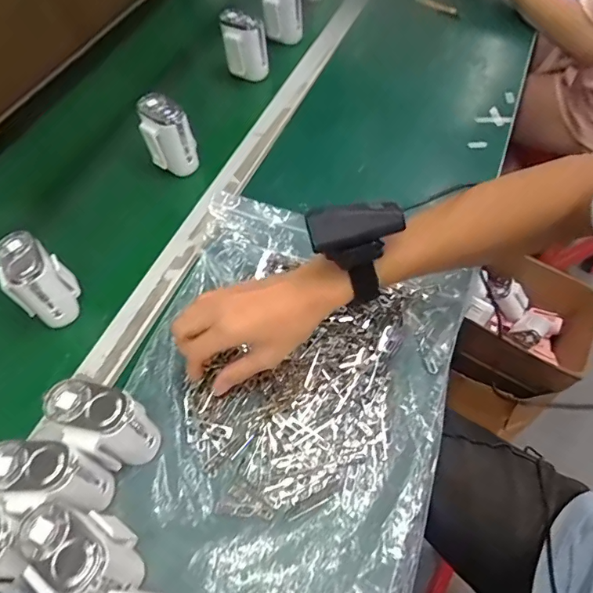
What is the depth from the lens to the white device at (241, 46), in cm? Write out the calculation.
Opposite edges: (239, 10), (253, 82)
Physical span across the view ≈ 11.4 cm
Span in pixels = sqrt((253 - 239)^2 + (82 - 10)^2) = 73 px
Focal length ≈ 460 px
Distance = focal length * physical span / span in pixels = 460 * 11.4 / 73 = 71.8 cm
